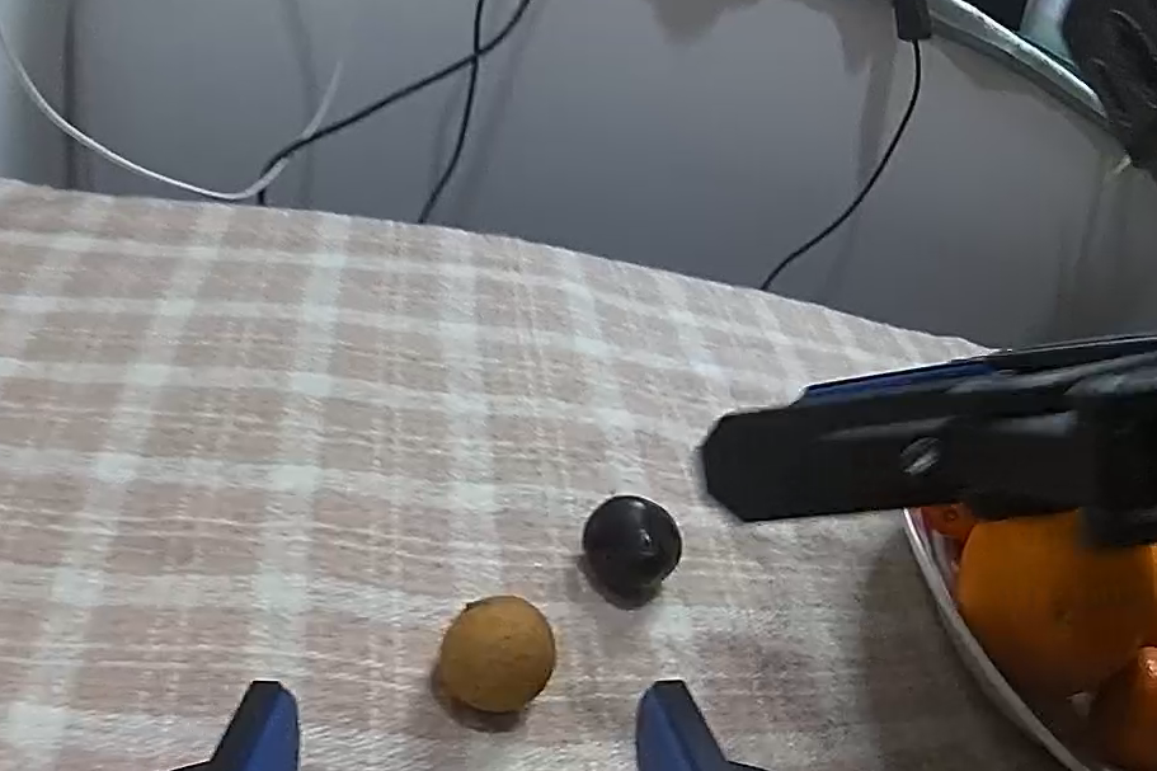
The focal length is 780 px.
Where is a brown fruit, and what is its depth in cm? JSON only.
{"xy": [494, 664], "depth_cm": 15.4}
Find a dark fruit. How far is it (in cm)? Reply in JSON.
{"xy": [628, 539], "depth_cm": 19.0}
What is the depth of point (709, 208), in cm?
48.6
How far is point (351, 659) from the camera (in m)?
0.164
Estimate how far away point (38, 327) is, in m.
0.219
